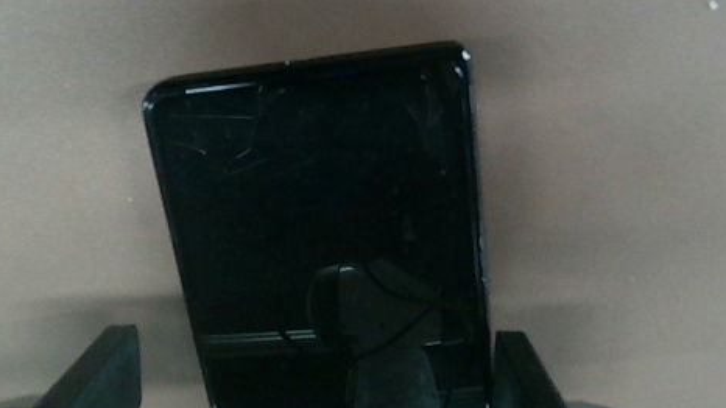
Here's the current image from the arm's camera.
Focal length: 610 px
I need the distance from the fingertips to the phone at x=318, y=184.
[1] 2.2 inches
[2] 0.9 inches
[3] 1.4 inches
1
